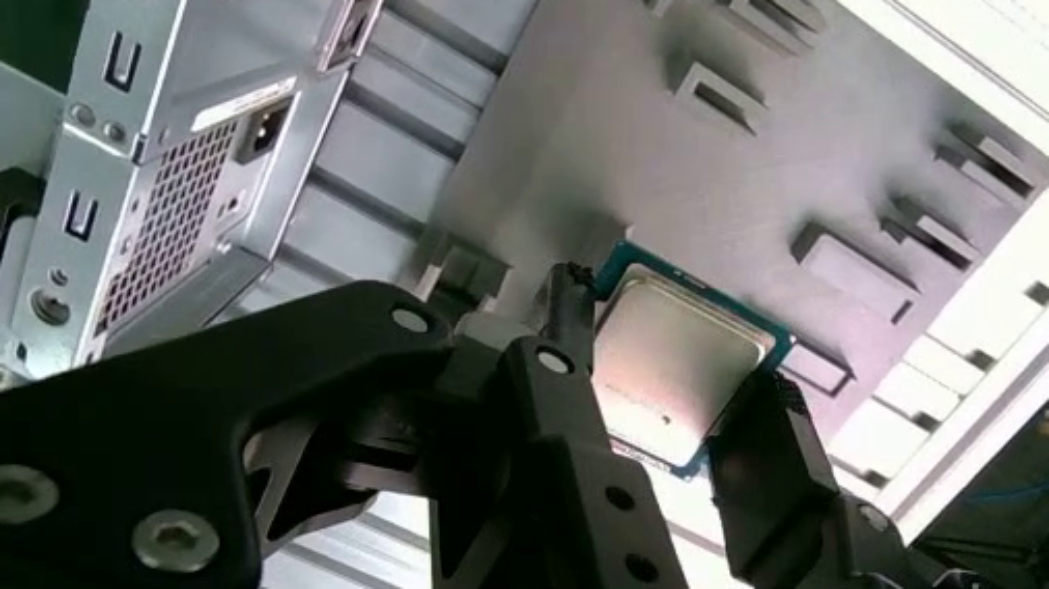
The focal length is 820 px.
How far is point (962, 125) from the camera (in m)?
0.332
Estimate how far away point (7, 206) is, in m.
0.186
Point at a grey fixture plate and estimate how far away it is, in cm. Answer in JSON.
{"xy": [813, 131], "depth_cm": 33.5}
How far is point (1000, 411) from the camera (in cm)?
40.8
